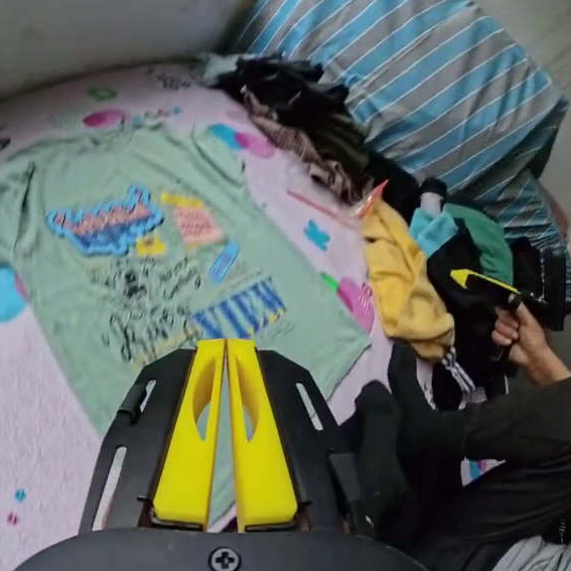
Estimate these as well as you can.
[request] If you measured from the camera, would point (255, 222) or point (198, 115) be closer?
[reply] Point (255, 222).
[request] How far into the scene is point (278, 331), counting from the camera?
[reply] About 53.2 centimetres.
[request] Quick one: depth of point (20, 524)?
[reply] About 14.5 centimetres.
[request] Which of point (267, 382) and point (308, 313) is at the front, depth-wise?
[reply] Point (267, 382).
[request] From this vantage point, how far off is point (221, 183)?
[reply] About 66.2 centimetres.
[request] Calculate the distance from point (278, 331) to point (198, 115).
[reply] About 72.7 centimetres.
